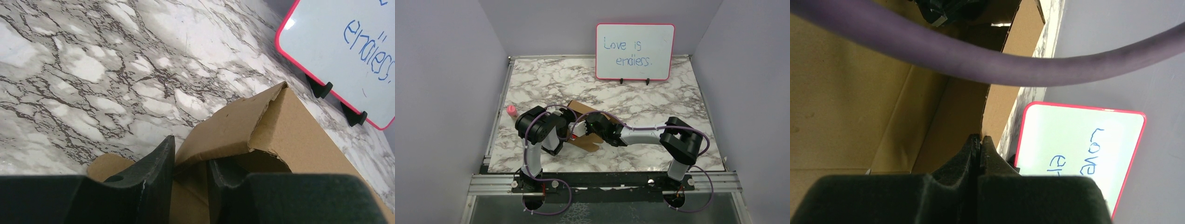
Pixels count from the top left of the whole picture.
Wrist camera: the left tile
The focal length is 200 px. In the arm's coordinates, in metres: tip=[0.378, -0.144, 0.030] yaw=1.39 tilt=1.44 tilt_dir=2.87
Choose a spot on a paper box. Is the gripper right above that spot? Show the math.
Paper box: at (289, 135)
Going straight down, the gripper lands at: (189, 139)
Error right in the picture ≈ 0.007 m
Error up in the picture ≈ -0.021 m
Picture right, in the arm's axes = (cos(yaw), sin(yaw)) = (cos(1.39), sin(1.39)) = (0.180, 0.984)
Picture up, in the arm's axes = (-sin(yaw), cos(yaw)) = (-0.984, 0.180)
Move = error right × picture right + error up × picture up = 0.007 × (0.180, 0.984) + (-0.021) × (-0.984, 0.180) = (0.022, 0.003) m
Target = tip + move = (0.378, -0.144) + (0.022, 0.003) = (0.400, -0.141) m
Distance to move = √(0.022² + 0.003²) = 0.022 m
Lined up (within 0.02 m)? 0.022 ≥ 0.02, so no
